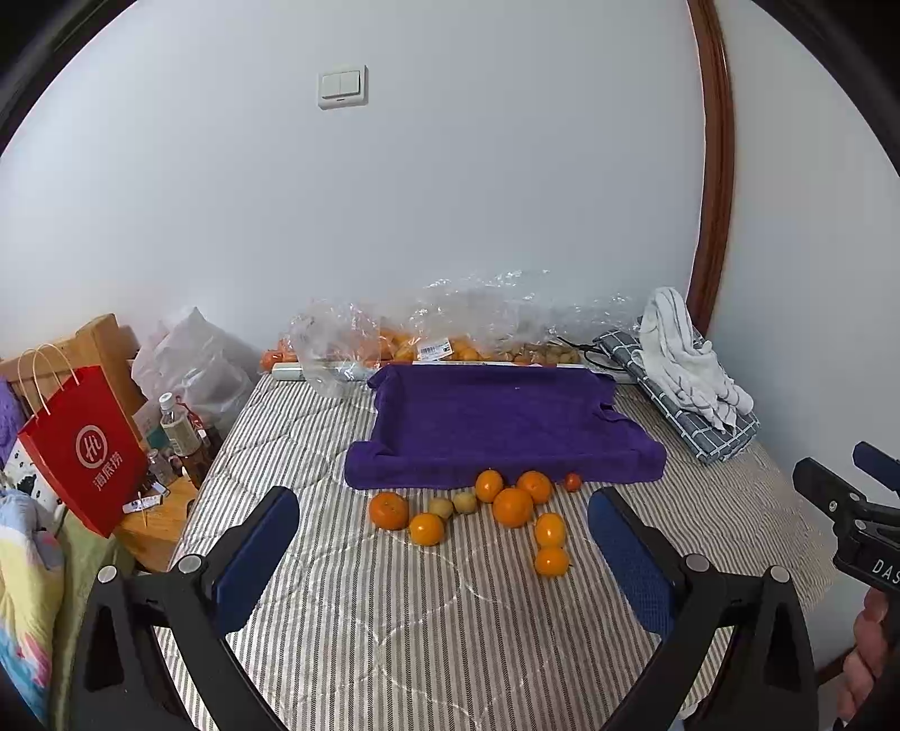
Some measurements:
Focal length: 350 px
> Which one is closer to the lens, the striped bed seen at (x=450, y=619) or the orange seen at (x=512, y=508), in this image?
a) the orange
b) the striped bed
b)
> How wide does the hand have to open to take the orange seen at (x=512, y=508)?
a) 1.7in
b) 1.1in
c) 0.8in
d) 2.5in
a)
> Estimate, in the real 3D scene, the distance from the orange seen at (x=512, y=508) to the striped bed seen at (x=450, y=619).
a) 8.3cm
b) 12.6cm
b)
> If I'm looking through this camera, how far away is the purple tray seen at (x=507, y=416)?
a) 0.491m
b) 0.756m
a)
